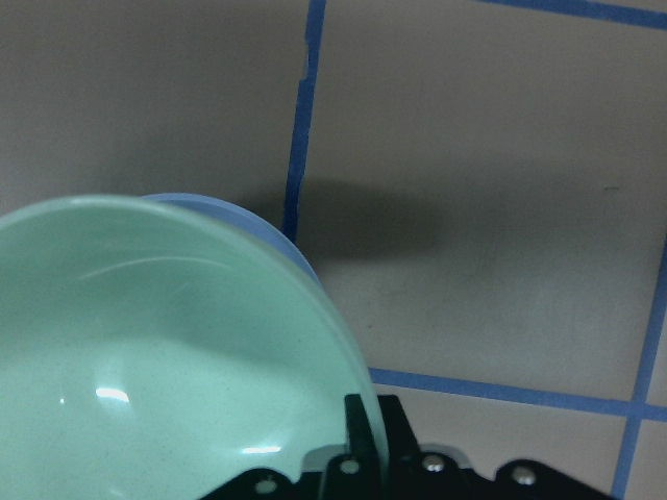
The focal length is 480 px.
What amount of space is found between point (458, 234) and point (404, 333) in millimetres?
71

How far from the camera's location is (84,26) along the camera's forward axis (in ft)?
0.93

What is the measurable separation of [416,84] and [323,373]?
0.633ft

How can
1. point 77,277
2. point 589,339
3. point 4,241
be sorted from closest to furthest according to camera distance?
point 4,241
point 77,277
point 589,339

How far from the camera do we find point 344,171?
295 mm

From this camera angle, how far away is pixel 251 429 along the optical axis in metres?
0.18

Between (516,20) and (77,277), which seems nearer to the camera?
(77,277)

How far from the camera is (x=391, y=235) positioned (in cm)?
30.0

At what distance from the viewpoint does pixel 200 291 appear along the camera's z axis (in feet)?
0.59

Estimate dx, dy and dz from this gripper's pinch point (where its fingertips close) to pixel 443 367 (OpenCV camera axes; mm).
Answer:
(56, 16, 149)

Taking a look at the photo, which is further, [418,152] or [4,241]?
[418,152]

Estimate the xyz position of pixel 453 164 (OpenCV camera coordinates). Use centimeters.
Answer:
(7.2, -5.4, 29.5)

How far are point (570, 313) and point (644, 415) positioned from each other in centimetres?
8.7

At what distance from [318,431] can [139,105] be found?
0.22 metres

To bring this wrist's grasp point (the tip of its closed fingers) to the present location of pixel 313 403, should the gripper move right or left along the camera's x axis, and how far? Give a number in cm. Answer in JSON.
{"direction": "left", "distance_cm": 2.1}

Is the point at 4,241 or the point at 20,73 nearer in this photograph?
the point at 4,241

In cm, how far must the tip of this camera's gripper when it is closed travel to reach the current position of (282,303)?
5.2

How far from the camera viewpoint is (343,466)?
0.11 m

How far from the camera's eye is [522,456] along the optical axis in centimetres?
32.1

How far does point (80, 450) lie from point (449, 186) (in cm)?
23.2

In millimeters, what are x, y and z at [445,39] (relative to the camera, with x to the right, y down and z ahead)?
(65, -127, 287)

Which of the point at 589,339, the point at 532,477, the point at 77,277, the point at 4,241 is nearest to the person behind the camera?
the point at 532,477

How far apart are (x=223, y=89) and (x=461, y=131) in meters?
0.14

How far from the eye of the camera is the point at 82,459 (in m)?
0.18

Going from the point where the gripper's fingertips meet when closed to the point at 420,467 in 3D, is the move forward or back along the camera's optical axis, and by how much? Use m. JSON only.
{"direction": "back", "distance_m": 0.048}

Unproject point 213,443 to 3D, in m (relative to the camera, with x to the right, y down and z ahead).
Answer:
(-0.047, 0.073, 0.185)

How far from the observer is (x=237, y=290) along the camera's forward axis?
0.18 meters
